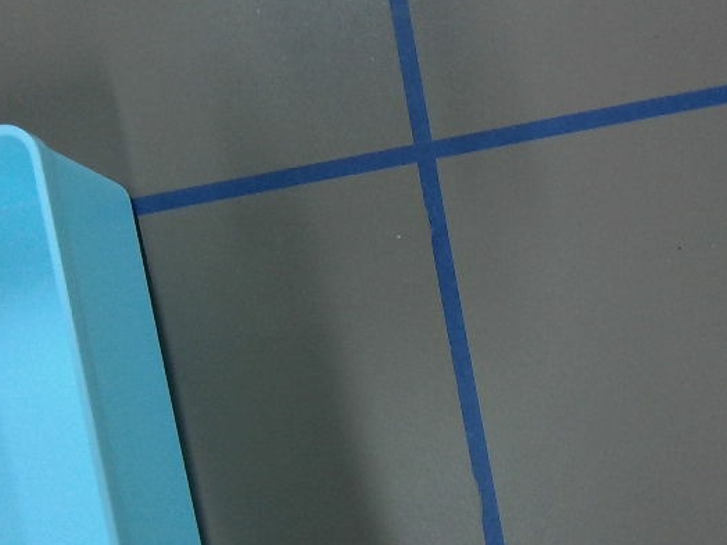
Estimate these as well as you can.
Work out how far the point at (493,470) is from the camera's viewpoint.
356 mm
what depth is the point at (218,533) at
368 mm
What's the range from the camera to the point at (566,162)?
349 mm
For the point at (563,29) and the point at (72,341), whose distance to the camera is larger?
the point at (563,29)
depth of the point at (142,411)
317 mm
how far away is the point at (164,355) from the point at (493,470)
197 mm
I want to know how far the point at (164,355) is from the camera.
368 mm
